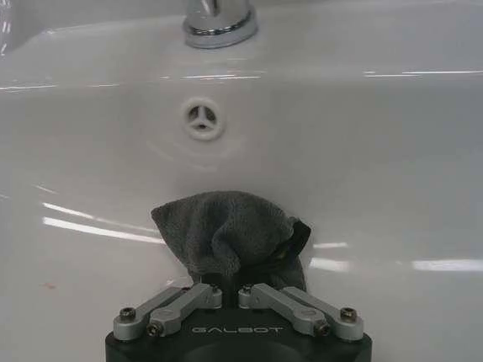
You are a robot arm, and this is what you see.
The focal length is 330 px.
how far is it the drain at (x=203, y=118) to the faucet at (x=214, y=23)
6.1 cm

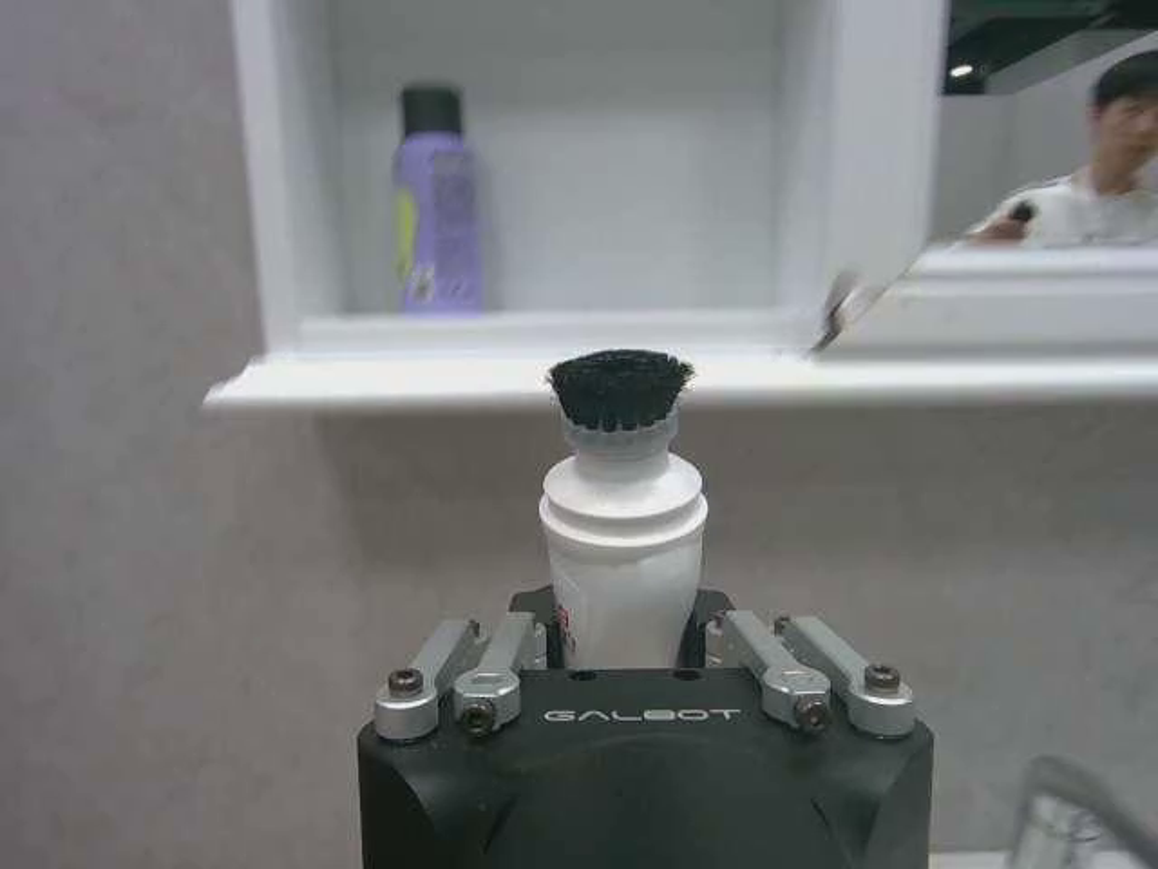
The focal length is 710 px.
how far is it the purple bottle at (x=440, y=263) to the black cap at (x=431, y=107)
8.2 cm

